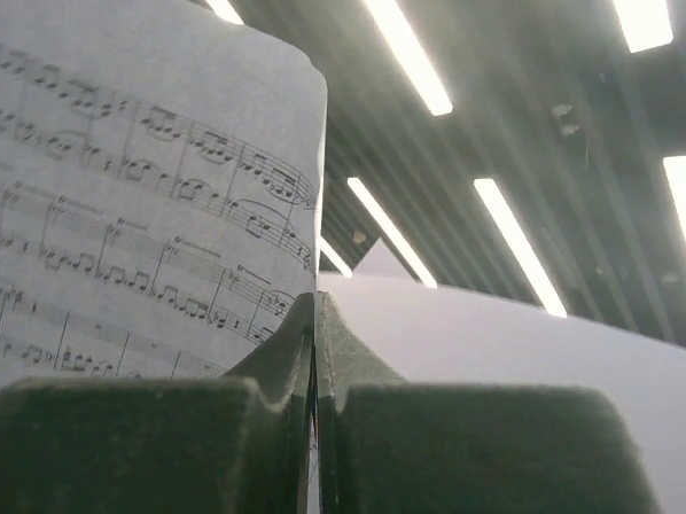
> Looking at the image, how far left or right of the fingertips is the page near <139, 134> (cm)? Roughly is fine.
left: 6 cm
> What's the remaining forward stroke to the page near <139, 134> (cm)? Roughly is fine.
5 cm
